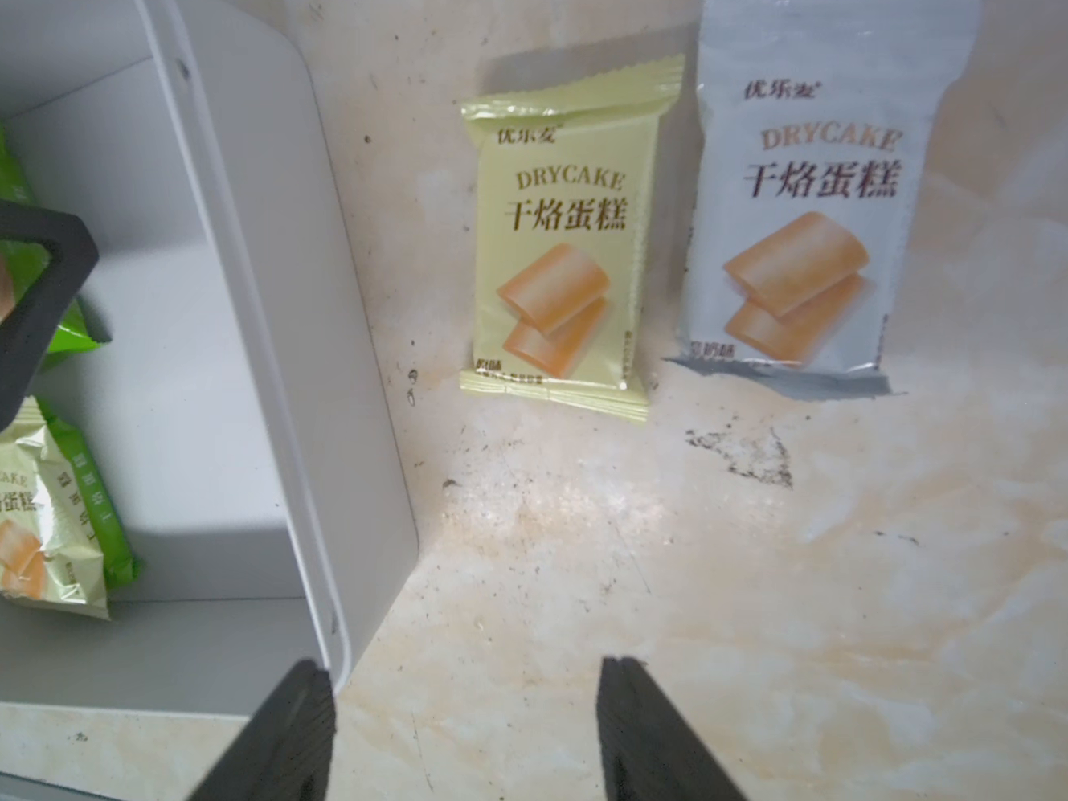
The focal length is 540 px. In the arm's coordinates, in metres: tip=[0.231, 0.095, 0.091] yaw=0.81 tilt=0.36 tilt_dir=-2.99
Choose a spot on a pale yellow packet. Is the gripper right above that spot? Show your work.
Pale yellow packet: pixel (559, 243)
Spot straight below the gripper: (546, 460)
Gap right in the image: about 0.004 m
Gap up in the image: about 0.063 m
Image right, in the arm's axes = (cos(yaw), sin(yaw)) = (cos(0.81), sin(0.81)) = (0.689, 0.724)
Image up, in the arm's axes = (-sin(yaw), cos(yaw)) = (-0.724, 0.689)
Move = gap right * image right + gap up * image up = 0.004 * (0.689, 0.724) + 0.063 * (-0.724, 0.689) = (-0.043, 0.046) m
Goal = tip + move = (0.231, 0.095) + (-0.043, 0.046) = (0.188, 0.141) m
Distance to move = sqrt((-0.043)^2 + 0.046^2) = 0.063 m
Lined up (within 0.02 m)? 0.063 >= 0.02, so no
